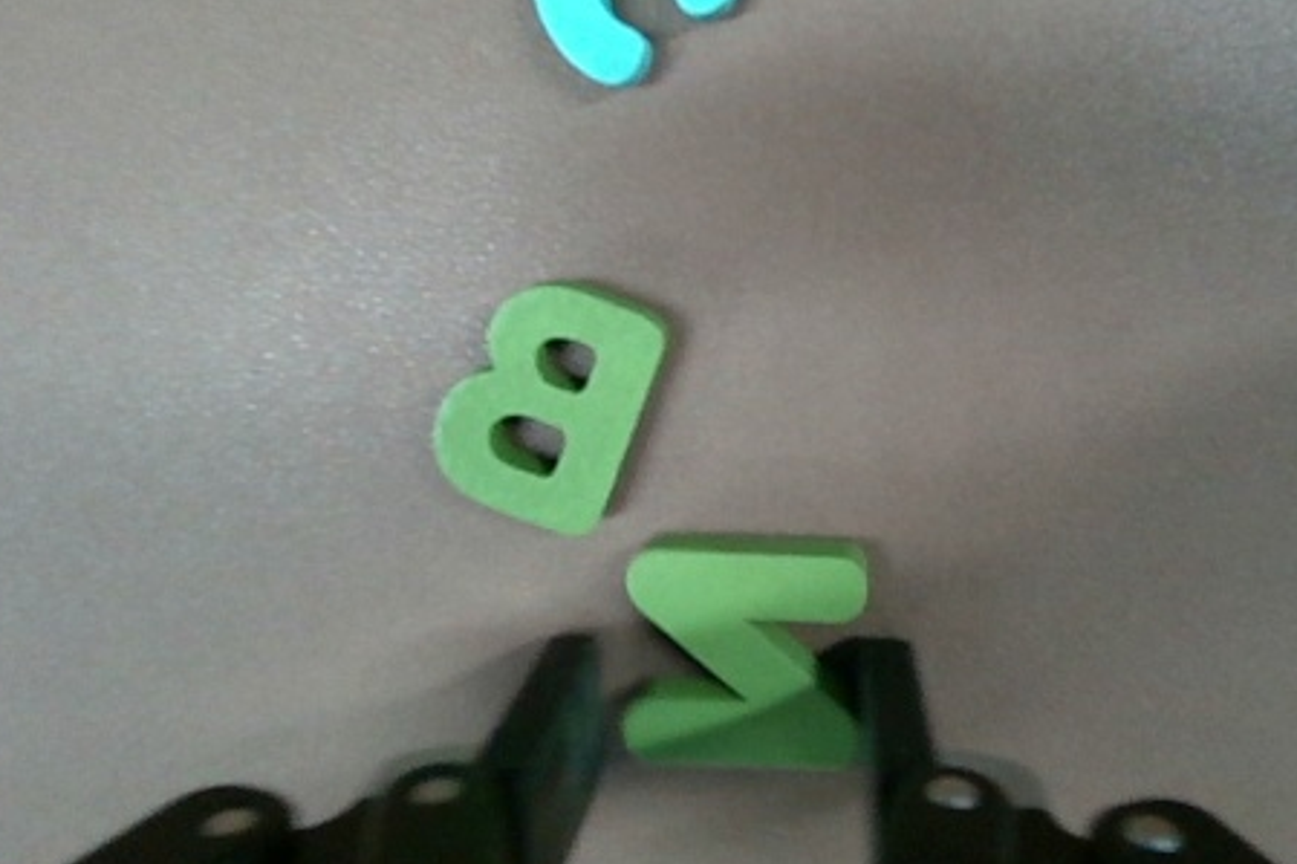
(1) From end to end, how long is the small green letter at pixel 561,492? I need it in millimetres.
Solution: 32
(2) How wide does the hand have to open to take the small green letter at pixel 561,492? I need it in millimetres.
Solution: 22
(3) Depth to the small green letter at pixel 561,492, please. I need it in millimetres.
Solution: 146
